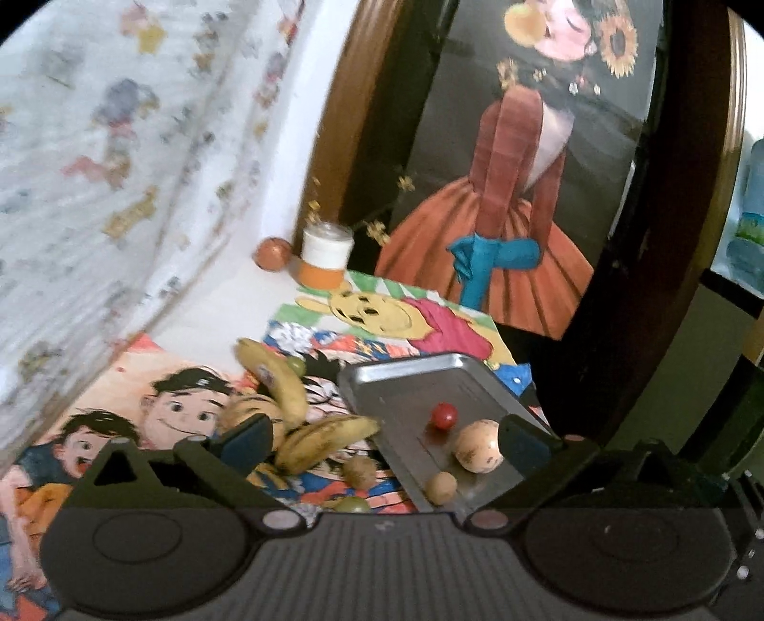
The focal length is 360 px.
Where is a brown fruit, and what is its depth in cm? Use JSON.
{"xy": [274, 251], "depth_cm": 59.1}
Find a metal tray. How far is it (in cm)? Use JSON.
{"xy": [399, 391], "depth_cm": 40.3}
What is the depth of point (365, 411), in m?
0.355
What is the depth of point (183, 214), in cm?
32.9
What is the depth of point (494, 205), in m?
0.824
